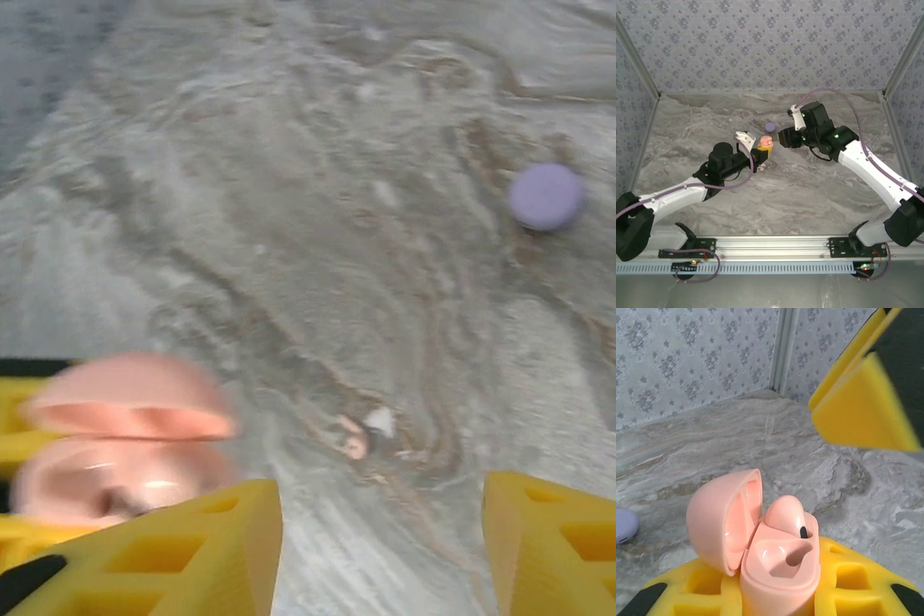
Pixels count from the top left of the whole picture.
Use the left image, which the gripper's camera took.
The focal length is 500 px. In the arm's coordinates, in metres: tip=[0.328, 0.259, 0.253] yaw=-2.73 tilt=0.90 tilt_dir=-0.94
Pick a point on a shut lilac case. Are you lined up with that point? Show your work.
Shut lilac case: at (547, 195)
Where the gripper would land if lowered straight down: (486, 517)
Gap right in the image ≈ 0.062 m
Gap up in the image ≈ 0.203 m
Image right, in the arm's axes = (cos(yaw), sin(yaw)) = (cos(-2.73), sin(-2.73)) = (-0.916, -0.400)
Image up, in the arm's axes = (-sin(yaw), cos(yaw)) = (0.400, -0.916)
Move = gap right · image right + gap up · image up = 0.062 · (-0.916, -0.400) + 0.203 · (0.400, -0.916) = (0.024, -0.211) m
New position = tip + move = (0.328, 0.259) + (0.024, -0.211) = (0.352, 0.048) m
Distance to move = √(0.024² + (-0.211)²) = 0.212 m
Lined up (within 0.02 m)? 0.212 ≥ 0.02, so no
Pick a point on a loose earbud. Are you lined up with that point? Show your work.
Loose earbud: at (354, 439)
Where the gripper would land if lowered straight down: (486, 517)
Gap right in the image ≈ -0.084 m
Gap up in the image ≈ 0.051 m
Image right, in the arm's axes = (cos(yaw), sin(yaw)) = (cos(-2.73), sin(-2.73)) = (-0.916, -0.400)
Image up, in the arm's axes = (-sin(yaw), cos(yaw)) = (0.400, -0.916)
Move = gap right · image right + gap up · image up = -0.084 · (-0.916, -0.400) + 0.051 · (0.400, -0.916) = (0.097, -0.013) m
New position = tip + move = (0.328, 0.259) + (0.097, -0.013) = (0.425, 0.246) m
Distance to move = √(0.097² + (-0.013)²) = 0.098 m
Lined up (within 0.02 m)? 0.098 ≥ 0.02, so no
